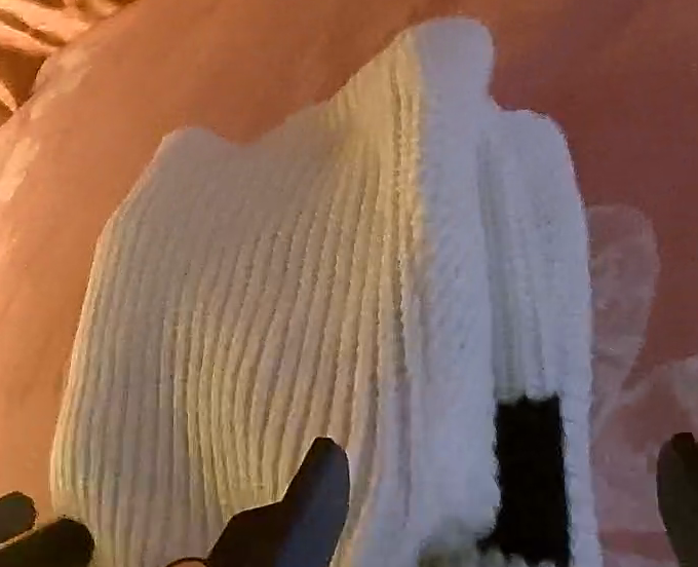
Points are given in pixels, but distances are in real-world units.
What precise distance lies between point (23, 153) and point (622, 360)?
74.1 centimetres

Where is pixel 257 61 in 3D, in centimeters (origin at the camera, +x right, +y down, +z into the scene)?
(-8.4, -18.6, 51.6)

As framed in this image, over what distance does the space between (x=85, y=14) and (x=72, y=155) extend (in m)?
0.160

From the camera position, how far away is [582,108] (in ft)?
0.879

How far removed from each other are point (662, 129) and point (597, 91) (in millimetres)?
41

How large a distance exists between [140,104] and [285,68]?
0.192 metres

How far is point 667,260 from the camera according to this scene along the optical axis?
21.0cm

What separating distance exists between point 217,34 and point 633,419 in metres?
0.538

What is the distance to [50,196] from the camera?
605mm

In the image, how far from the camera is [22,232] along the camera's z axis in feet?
1.986

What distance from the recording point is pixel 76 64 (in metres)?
0.703

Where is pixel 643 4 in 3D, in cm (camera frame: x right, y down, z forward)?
(14.7, -14.8, 28.4)

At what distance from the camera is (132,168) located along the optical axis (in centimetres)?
53.6

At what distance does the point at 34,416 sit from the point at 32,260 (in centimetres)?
17.7

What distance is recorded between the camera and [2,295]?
1.860ft

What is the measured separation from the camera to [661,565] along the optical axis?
16.0 cm

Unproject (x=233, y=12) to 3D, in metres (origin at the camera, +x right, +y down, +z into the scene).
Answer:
(-0.125, -0.264, 0.587)

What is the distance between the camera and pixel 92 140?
0.613m

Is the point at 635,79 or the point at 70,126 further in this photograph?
the point at 70,126
